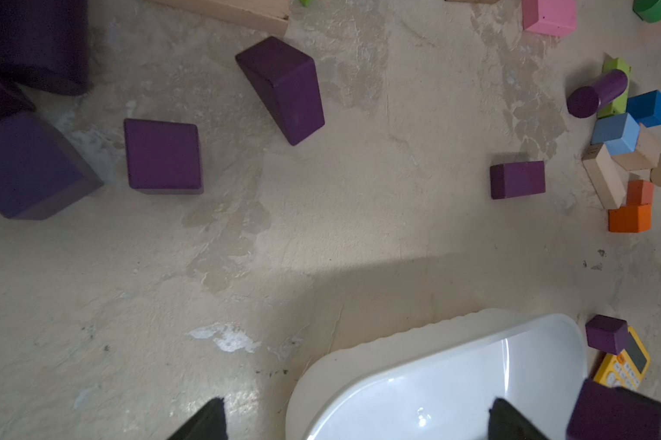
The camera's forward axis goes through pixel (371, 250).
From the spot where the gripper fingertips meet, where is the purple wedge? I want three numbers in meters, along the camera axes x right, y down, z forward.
(-0.040, -0.133, 0.068)
